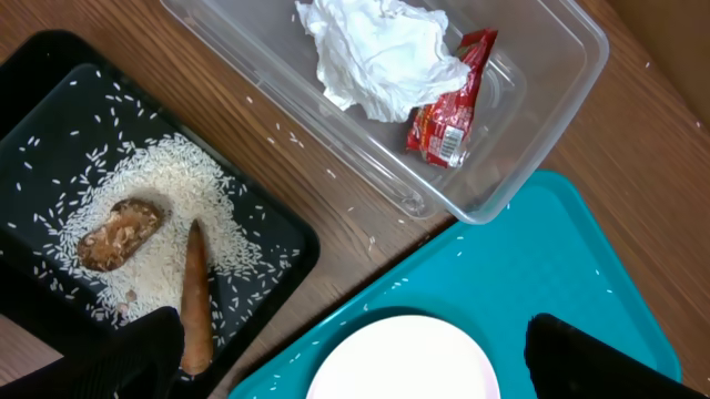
> Suppose the red wrapper gets carried past the long scrap at pixel (196, 294) to its far side. Would it go right or left across the image?
left
> If this photo were printed and then turned round through a full circle, which side would the lumpy scrap at pixel (120, 231) be on, right or left?
left
> In the camera image, the red wrapper is absent from which side of the lumpy scrap at pixel (120, 231): right or left?
left
